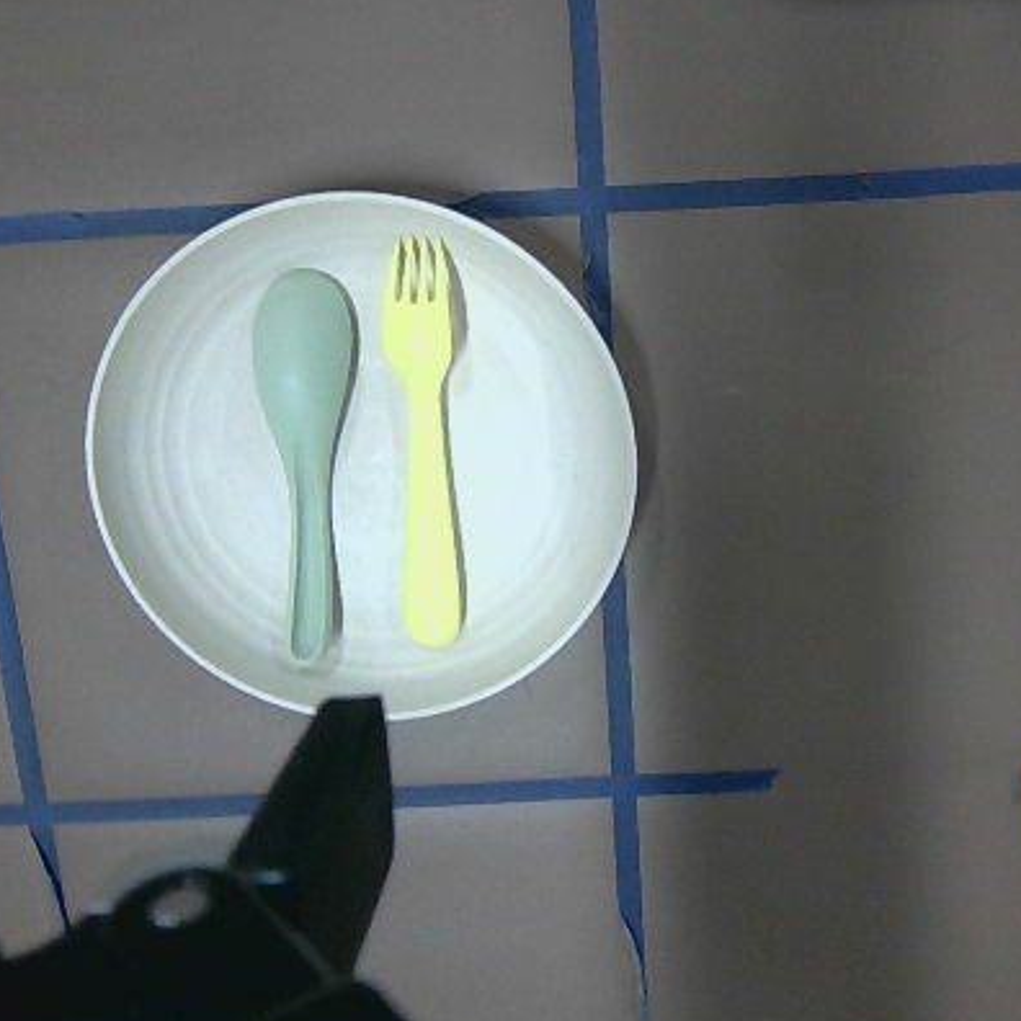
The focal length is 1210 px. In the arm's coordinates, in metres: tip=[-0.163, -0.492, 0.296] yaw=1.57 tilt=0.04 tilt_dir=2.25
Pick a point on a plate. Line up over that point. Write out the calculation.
Plate: pixel (542, 460)
Going straight down, the gripper lands at: (686, 383)
Gap right in the picture ≈ -0.056 m
Gap up in the picture ≈ -0.028 m
Picture right, in the arm's axes = (cos(yaw), sin(yaw)) = (cos(1.57), sin(1.57)) = (0.001, 1.000)
Picture up, in the arm's axes = (-sin(yaw), cos(yaw)) = (-1.000, 0.001)
Move = gap right × picture right + gap up × picture up = -0.056 × (0.001, 1.000) + (-0.028) × (-1.000, 0.001) = (0.028, -0.056) m
Goal = tip + move = (-0.163, -0.492) + (0.028, -0.056) = (-0.135, -0.548) m
Distance to move = √(0.028² + (-0.056)²) = 0.063 m
Lined up before the move (within 0.02 m)? 0.063 ≥ 0.02, so no
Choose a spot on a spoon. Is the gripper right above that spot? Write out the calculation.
Spoon: pixel (308, 460)
Going straight down, the gripper lands at: (686, 383)
Gap right in the picture ≈ -0.143 m
Gap up in the picture ≈ -0.024 m
Picture right, in the arm's axes = (cos(yaw), sin(yaw)) = (cos(1.57), sin(1.57)) = (0.001, 1.000)
Picture up, in the arm's axes = (-sin(yaw), cos(yaw)) = (-1.000, 0.001)
Move = gap right × picture right + gap up × picture up = -0.143 × (0.001, 1.000) + (-0.024) × (-1.000, 0.001) = (0.024, -0.143) m
Goal = tip + move = (-0.163, -0.492) + (0.024, -0.143) = (-0.139, -0.635) m
Distance to move = √(0.024² + (-0.143)²) = 0.145 m
Lined up (within 0.02 m)? 0.145 ≥ 0.02, so no
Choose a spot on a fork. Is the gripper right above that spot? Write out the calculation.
Fork: pixel (431, 465)
Going straight down, the gripper lands at: (686, 383)
Gap right in the picture ≈ -0.096 m
Gap up in the picture ≈ -0.027 m
Picture right, in the arm's axes = (cos(yaw), sin(yaw)) = (cos(1.57), sin(1.57)) = (0.001, 1.000)
Picture up, in the arm's axes = (-sin(yaw), cos(yaw)) = (-1.000, 0.001)
Move = gap right × picture right + gap up × picture up = -0.096 × (0.001, 1.000) + (-0.027) × (-1.000, 0.001) = (0.027, -0.096) m
Goal = tip + move = (-0.163, -0.492) + (0.027, -0.096) = (-0.136, -0.588) m
Distance to move = √(0.027² + (-0.096)²) = 0.100 m
Lined up (within 0.02 m)? 0.100 ≥ 0.02, so no
